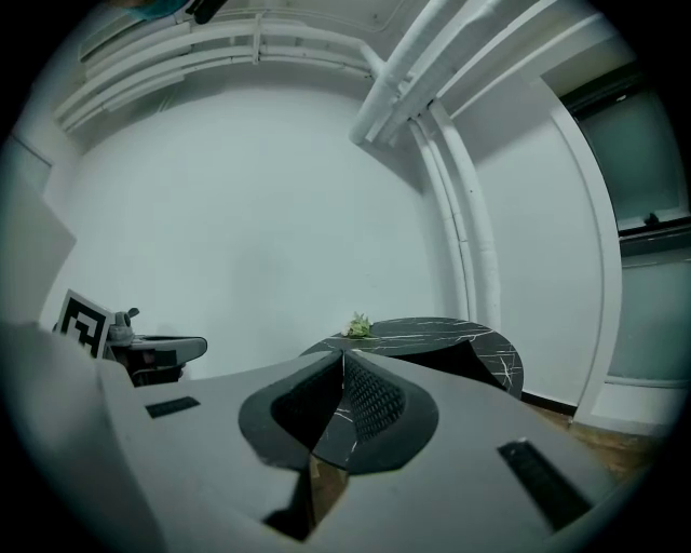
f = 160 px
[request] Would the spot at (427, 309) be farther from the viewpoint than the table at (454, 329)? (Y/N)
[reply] Y
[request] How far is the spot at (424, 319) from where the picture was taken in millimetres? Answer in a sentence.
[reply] In camera coordinates, the spot at (424, 319) has a depth of 809 mm.
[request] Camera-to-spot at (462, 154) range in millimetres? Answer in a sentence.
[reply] Measured from the camera, the spot at (462, 154) is 634 mm away.
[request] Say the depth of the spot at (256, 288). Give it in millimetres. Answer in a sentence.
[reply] The spot at (256, 288) has a depth from the camera of 740 mm.
